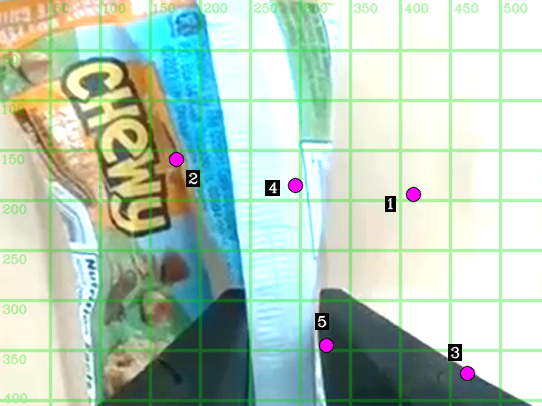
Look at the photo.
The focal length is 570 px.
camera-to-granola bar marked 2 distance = 0.107 m
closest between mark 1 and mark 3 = Mark 3
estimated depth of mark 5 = 0.097 m
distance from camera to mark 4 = 0.101 m
